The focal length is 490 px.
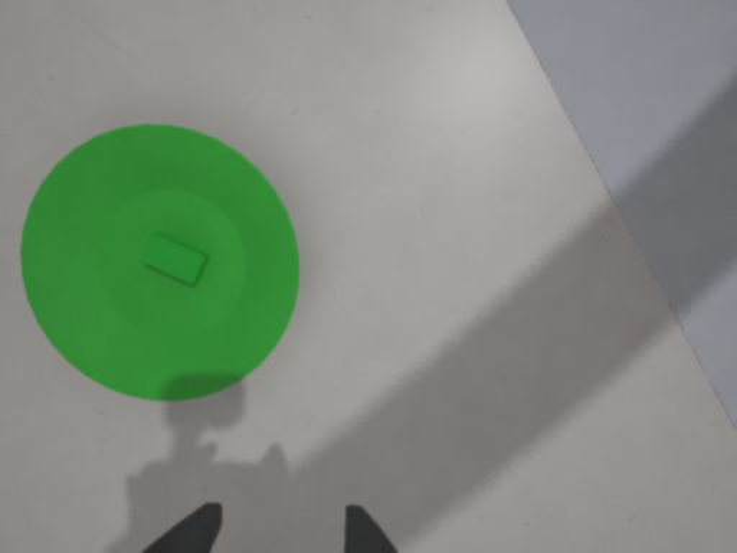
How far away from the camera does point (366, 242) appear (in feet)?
0.979

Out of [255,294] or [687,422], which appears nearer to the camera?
[255,294]

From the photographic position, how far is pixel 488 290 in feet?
0.992

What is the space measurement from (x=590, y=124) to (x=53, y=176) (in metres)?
0.308

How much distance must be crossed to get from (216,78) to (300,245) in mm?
108

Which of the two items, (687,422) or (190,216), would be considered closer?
(190,216)

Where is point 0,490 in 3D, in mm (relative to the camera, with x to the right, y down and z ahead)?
(-239, 139, 319)

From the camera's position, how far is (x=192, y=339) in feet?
0.987

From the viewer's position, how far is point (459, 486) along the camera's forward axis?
1.047 ft

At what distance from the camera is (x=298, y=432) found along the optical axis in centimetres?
31.4

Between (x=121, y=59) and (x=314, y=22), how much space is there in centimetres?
11.4

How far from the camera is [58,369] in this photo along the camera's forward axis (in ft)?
1.012

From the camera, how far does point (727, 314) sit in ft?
0.998

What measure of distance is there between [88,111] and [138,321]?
127 millimetres

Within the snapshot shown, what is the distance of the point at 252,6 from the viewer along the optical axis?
0.281 metres

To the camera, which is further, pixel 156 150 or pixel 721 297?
pixel 721 297

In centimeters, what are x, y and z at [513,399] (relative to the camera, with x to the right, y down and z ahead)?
(9.2, 7.8, 31.2)

